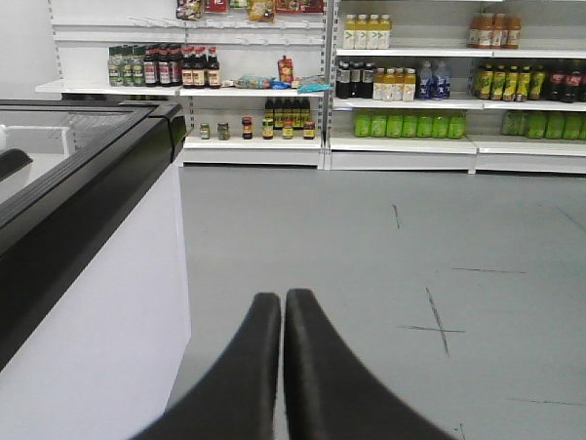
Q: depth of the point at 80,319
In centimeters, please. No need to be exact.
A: Approximately 53 centimeters.
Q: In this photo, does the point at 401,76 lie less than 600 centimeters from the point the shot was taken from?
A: Yes.
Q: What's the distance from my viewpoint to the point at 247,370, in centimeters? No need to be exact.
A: Approximately 8 centimeters.
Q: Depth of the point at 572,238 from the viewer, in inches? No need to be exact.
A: Approximately 88 inches.
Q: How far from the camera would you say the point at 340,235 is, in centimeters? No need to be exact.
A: Approximately 222 centimeters.
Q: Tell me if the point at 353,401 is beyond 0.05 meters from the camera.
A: Yes.
